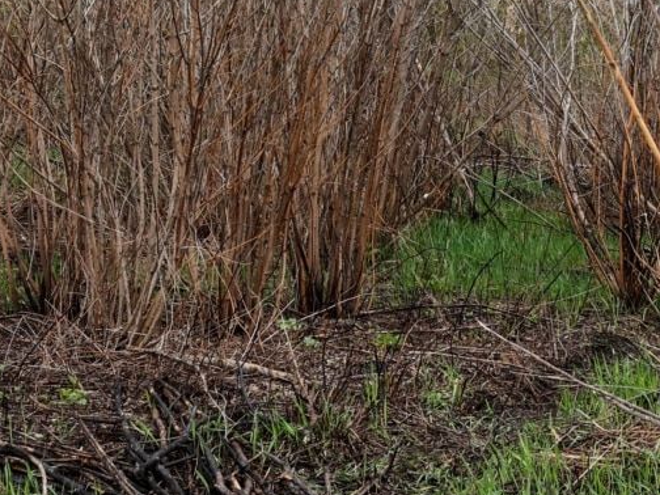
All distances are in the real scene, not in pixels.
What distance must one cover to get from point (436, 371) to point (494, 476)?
1186mm

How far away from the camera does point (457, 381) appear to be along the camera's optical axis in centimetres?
576

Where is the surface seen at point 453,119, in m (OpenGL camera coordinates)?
(0.70, 0.73, -9.06)

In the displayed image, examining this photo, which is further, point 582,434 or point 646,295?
point 646,295

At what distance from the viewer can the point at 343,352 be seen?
607 centimetres

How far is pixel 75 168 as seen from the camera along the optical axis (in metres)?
5.62

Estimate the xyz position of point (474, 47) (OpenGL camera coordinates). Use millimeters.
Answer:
(767, 1060, -8470)

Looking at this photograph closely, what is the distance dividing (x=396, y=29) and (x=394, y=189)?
129 cm

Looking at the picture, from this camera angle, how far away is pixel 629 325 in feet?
22.1

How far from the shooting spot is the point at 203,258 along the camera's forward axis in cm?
575

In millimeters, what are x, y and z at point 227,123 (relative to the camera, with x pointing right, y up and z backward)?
(-358, 431, -5540)

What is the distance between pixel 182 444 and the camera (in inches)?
184

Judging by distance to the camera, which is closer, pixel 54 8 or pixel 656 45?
pixel 54 8

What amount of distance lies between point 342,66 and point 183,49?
100cm

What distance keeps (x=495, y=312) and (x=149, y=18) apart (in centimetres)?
220

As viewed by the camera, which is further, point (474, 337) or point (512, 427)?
point (474, 337)

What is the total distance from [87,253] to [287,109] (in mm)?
902

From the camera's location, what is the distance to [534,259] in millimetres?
8246

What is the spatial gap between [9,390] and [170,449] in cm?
82

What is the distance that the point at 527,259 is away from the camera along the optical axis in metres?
8.24

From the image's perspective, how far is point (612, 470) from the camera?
4.81 meters
